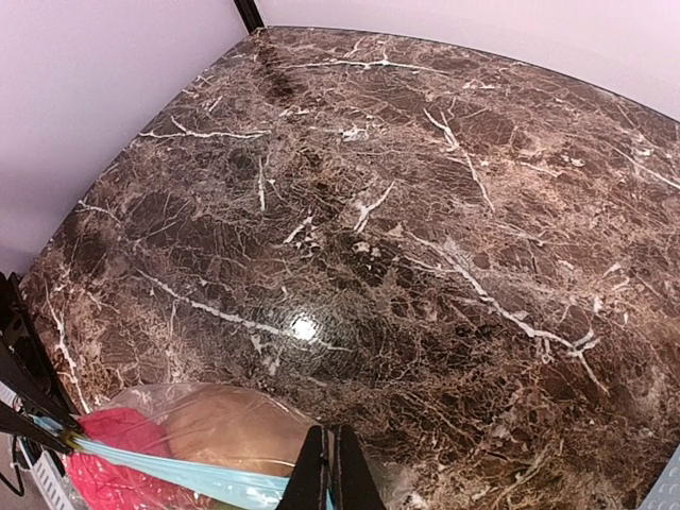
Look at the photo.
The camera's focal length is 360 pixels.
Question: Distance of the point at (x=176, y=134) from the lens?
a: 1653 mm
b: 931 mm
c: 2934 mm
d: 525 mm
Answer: d

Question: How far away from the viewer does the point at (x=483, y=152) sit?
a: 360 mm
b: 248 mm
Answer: a

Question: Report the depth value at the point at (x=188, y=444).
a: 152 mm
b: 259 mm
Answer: a

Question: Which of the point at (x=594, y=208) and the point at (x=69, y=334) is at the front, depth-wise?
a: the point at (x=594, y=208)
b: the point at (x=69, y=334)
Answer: a

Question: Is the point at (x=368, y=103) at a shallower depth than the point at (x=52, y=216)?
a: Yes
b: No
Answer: a

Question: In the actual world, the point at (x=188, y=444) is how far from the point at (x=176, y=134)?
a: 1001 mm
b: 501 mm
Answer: b

